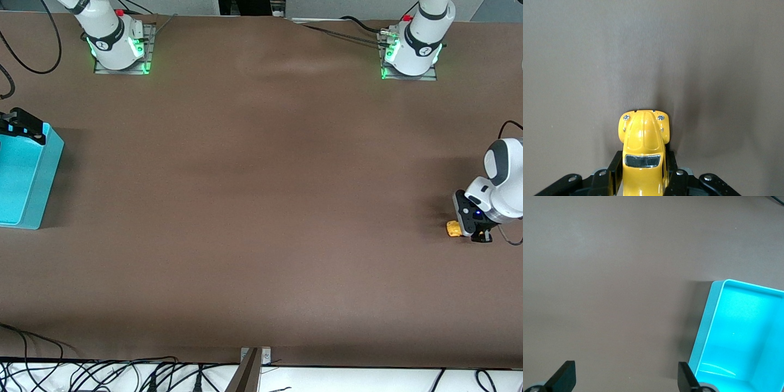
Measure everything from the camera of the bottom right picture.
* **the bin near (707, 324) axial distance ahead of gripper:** 30.9 cm
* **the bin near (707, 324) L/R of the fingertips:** right
